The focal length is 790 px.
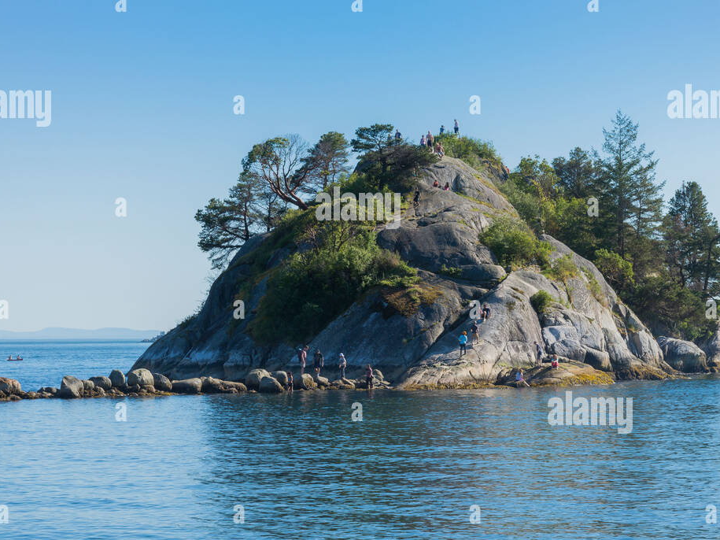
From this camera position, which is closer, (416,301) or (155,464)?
(155,464)

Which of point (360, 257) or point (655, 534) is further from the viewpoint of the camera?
point (360, 257)

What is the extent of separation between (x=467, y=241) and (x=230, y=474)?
47530mm

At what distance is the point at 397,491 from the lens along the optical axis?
27700 mm

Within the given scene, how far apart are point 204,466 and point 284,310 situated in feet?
136

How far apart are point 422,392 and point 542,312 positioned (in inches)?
614

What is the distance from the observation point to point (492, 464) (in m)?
32.2

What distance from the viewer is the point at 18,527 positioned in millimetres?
23669

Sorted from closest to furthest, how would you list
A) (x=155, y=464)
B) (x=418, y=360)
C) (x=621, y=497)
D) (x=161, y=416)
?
(x=621, y=497)
(x=155, y=464)
(x=161, y=416)
(x=418, y=360)

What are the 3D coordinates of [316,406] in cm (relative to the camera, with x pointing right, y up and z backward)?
(-295, -932, -5454)

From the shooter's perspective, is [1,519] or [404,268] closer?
[1,519]

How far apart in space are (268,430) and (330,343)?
2730 cm

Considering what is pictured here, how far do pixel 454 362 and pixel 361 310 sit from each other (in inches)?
414

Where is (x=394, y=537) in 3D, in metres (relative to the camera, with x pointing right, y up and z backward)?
(0.93, -7.20, -21.67)

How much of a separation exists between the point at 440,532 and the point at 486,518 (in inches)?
88.0

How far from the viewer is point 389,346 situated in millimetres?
67939

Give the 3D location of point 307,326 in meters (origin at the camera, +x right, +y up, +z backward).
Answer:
(-4.90, -5.23, -74.01)

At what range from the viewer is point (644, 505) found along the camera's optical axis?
83.4ft

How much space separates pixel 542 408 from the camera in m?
51.6

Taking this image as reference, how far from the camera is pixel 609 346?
75894 mm

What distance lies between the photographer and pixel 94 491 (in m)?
29.0

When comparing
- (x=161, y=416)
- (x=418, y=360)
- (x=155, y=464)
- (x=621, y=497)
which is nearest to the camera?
(x=621, y=497)

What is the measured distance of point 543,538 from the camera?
2146 centimetres
